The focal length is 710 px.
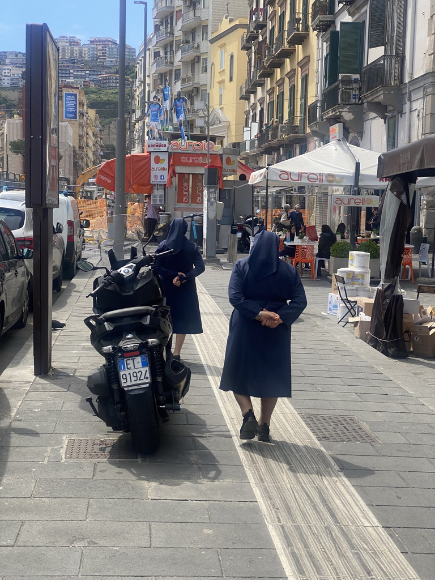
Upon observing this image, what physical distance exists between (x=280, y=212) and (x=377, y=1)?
7.62 metres

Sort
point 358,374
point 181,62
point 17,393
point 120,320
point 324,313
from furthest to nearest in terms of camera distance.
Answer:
point 181,62, point 324,313, point 358,374, point 17,393, point 120,320

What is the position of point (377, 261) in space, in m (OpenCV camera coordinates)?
(3.50, -0.63, 15.58)

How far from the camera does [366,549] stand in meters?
3.73

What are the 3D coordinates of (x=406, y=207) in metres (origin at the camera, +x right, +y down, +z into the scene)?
(2.37, -1.04, 8.92)

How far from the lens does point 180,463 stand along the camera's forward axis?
4863 mm

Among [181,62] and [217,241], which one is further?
[181,62]

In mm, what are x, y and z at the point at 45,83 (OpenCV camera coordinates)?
(-1610, -1934, 6672)

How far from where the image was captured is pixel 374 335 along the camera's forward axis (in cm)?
934

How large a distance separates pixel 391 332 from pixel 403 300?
1.52ft

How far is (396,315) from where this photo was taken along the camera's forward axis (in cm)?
909

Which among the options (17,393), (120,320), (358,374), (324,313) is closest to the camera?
(120,320)

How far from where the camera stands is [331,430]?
579 cm

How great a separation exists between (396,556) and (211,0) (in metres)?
68.4

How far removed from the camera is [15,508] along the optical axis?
400 cm

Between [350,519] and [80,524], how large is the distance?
1529 mm

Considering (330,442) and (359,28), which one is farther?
(359,28)

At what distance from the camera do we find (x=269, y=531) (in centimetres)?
388

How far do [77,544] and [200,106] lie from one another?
2643cm

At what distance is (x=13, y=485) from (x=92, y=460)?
62 cm

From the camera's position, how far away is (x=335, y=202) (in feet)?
57.4

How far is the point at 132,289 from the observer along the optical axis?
5.41m

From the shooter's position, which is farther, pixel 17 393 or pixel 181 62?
pixel 181 62
